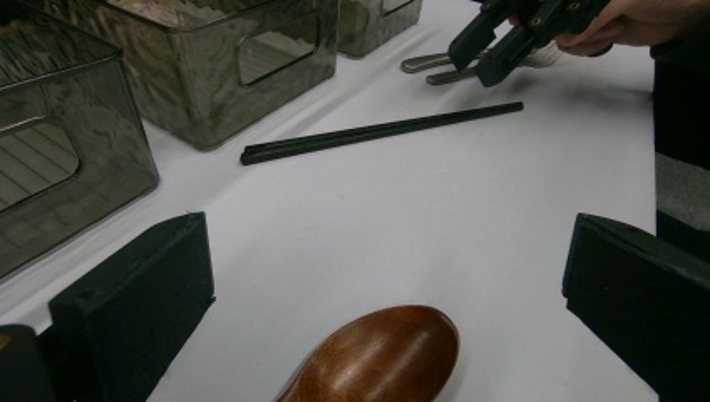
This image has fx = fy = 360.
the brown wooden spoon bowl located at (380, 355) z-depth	5 inches.
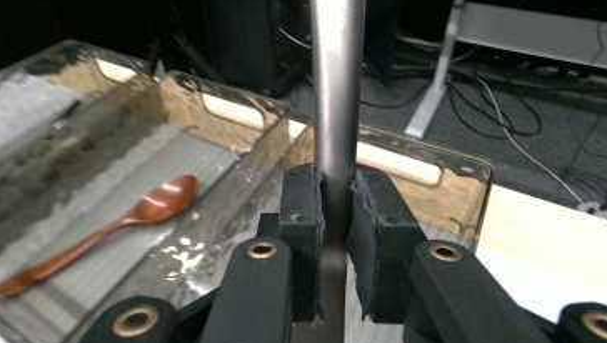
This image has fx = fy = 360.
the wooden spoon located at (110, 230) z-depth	13 inches.
